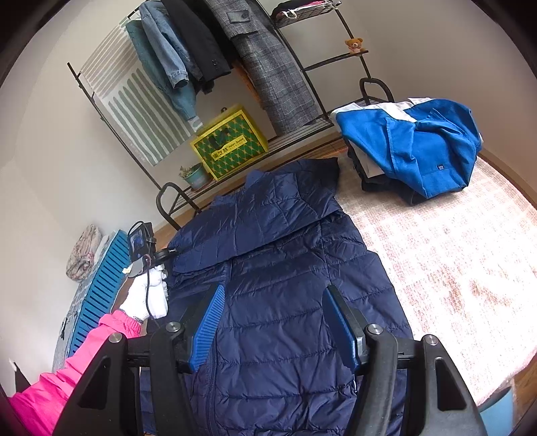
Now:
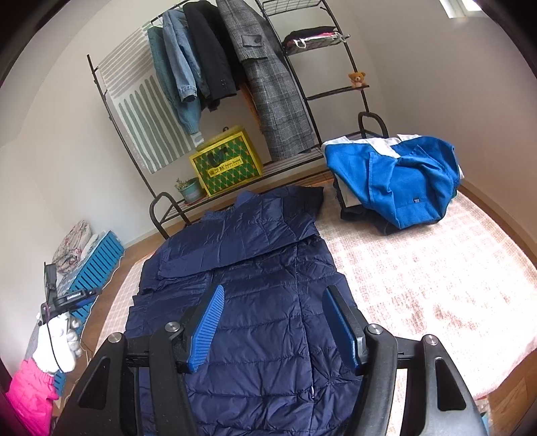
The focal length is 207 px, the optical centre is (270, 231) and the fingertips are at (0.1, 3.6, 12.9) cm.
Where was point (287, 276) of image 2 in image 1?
[315, 259]
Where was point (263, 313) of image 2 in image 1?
[294, 303]
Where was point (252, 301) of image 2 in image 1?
[280, 291]
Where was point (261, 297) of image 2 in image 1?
[290, 286]
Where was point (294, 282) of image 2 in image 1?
[324, 266]
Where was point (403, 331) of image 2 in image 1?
[442, 311]
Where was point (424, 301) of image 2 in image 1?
[460, 277]
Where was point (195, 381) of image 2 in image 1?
[227, 385]
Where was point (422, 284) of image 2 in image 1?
[456, 258]
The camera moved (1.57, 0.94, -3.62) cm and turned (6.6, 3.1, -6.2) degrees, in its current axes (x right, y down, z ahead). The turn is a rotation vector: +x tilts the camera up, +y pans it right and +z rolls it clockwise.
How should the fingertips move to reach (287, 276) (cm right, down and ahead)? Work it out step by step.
Match in image 1: (315, 259)
Lens distortion: small
Without the rotation = (315, 259) rotated by (-6.6, -3.1, 6.2) degrees = (300, 288)
Disparity in x = 300 - 287 = 13 px
Pixels from centre = 300 - 270 = 30 px
Depth = (focal length · move right - pixels from centre · move ahead) / disparity = (207 · 1.57 - 30 · (-3.62)) / 13 = (324.99 - (-108.6)) / 13 = 433.59 / 13 = 33.4 cm
Right of the camera = (x - centre x) · depth / focal length = (287 - 270) · 33.4 / 207 = 2.7 cm
Down from the camera = (y - centre y) · depth / focal length = (276 - 231) · 33.4 / 207 = 7.3 cm
Offset = (right, down, depth) - fingertips = (2.7, 7.3, 33.4) - (0.1, 3.6, 12.9) = (2.6, 3.7, 20.5) cm
Would the fingertips close on that exact spot? no
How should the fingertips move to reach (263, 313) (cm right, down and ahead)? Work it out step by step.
Match in image 1: (294, 303)
Lens distortion: small
Without the rotation = (294, 303) rotated by (-6.6, -3.1, 6.2) degrees = (274, 332)
Disparity in y = 332 - 313 = 19 px
Pixels from centre = 332 - 231 = 101 px
Depth = (focal length · move down - pixels from centre · move ahead) / disparity = (207 · 0.94 - 101 · (-3.62)) / 19 = (194.58 - (-365.62)) / 19 = 560.2 / 19 = 29.5 cm
Right of the camera ≈ -1.0 cm
Down from the camera ≈ 12.2 cm
Offset = (right, down, depth) - fingertips = (-1.0, 12.2, 29.5) - (0.1, 3.6, 12.9) = (-1.1, 8.6, 16.6) cm
Would the fingertips close on that exact spot? no
